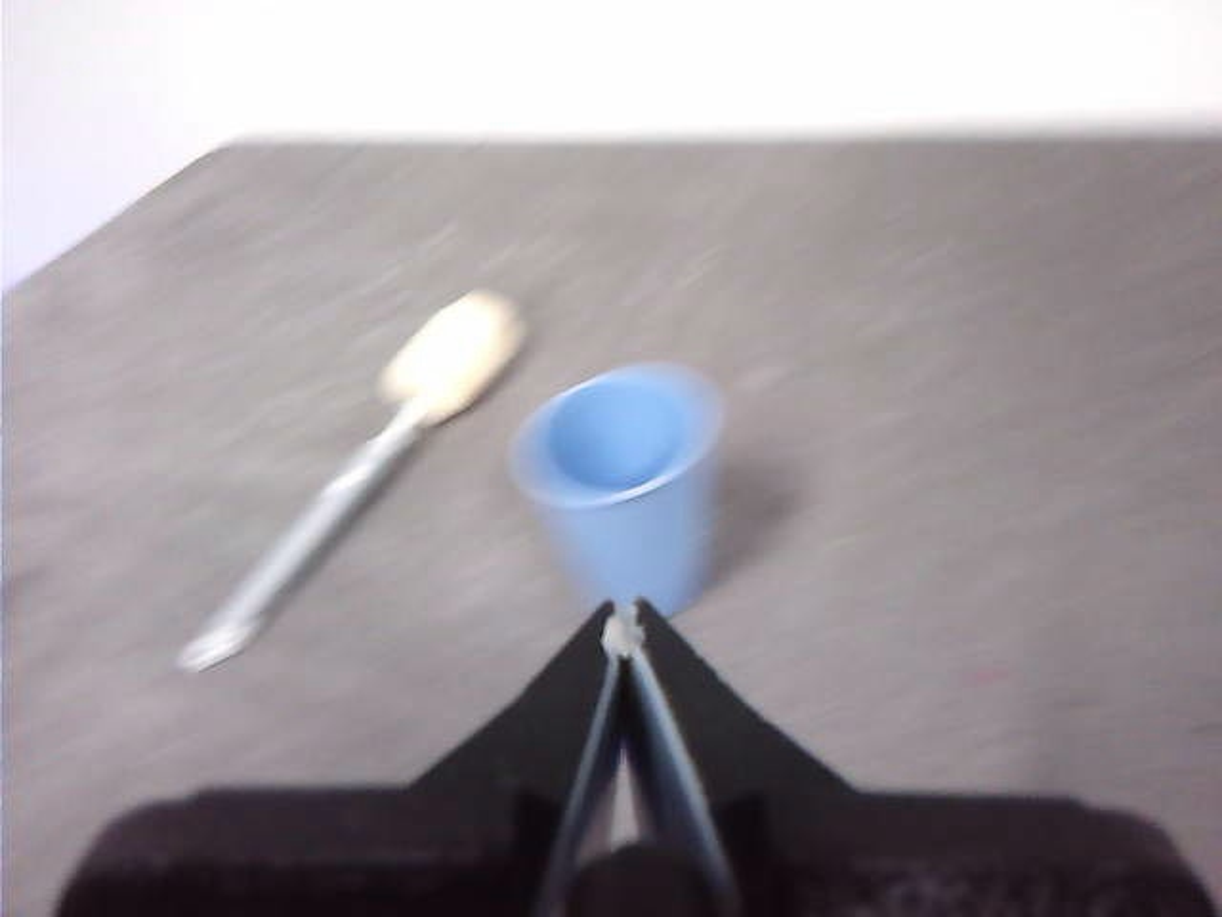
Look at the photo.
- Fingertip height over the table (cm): 24.7
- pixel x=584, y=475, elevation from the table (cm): 6.3
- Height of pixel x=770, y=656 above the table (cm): 0.0
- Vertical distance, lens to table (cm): 35.7
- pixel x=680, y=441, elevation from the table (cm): 9.9
